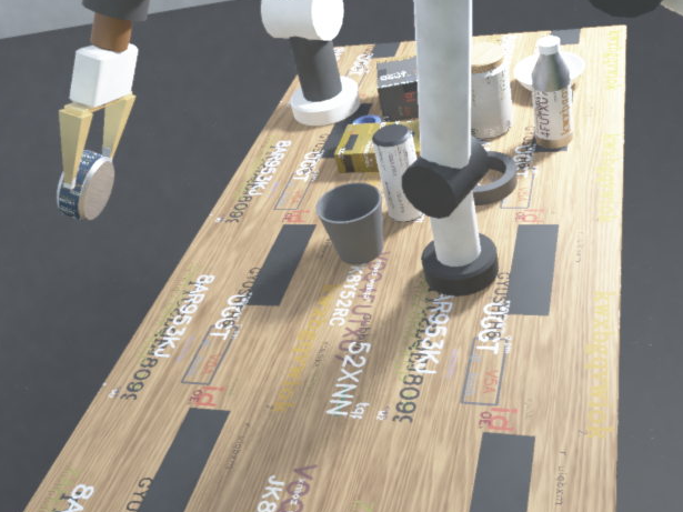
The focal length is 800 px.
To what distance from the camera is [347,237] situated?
1.04 metres

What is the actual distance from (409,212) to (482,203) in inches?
4.11

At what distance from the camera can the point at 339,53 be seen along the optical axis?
1.60 meters

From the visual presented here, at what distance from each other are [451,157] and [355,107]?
1.804ft

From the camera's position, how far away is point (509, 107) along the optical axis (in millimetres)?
1224

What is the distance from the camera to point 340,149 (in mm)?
1246

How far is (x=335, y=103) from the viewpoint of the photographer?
136.6 centimetres

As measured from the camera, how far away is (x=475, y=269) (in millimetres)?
967

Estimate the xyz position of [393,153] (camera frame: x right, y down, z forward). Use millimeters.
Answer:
(69, -135, 1050)

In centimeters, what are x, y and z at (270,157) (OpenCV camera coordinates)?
(-11.9, -16.6, 134.4)

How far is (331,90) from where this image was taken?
1.37 m

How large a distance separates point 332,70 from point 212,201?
1.42 m

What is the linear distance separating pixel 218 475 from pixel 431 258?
0.36 m

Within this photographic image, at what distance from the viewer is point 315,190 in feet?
4.06

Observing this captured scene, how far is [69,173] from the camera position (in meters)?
0.94

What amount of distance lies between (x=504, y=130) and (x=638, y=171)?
1.27m

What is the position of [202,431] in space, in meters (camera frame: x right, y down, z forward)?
(-0.157, 0.198, 0.910)
